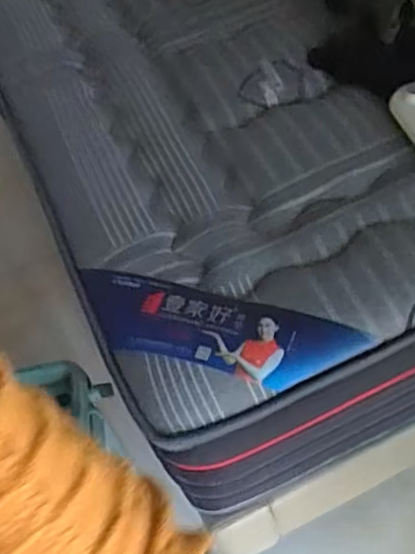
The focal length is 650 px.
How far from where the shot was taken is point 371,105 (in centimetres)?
92.2

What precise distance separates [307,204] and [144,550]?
610 mm

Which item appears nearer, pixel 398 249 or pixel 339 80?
pixel 398 249

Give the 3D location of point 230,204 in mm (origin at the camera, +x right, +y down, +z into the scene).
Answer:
(32, -92, 879)

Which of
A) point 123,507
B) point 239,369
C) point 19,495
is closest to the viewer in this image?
point 19,495

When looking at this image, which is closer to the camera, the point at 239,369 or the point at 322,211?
the point at 239,369

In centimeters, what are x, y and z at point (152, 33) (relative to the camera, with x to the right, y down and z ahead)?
(-9.0, -41.9, 122.4)

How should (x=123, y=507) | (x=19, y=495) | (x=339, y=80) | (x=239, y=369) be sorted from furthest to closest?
(x=339, y=80) → (x=239, y=369) → (x=123, y=507) → (x=19, y=495)

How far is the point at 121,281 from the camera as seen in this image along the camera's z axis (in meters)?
0.830

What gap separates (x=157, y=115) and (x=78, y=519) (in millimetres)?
864

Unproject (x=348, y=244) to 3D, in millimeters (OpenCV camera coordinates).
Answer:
(175, -39, 797)

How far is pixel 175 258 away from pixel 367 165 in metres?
0.282

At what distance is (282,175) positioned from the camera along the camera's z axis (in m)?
0.892

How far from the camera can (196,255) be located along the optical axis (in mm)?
835

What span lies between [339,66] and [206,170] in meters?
0.260

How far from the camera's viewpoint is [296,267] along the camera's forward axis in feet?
2.584

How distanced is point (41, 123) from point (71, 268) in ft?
1.316

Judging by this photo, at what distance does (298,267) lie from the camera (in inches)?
30.97

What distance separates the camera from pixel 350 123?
92.0cm

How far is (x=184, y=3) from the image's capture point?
3.999 ft

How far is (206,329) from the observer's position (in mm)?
758

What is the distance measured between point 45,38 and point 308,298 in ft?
2.515
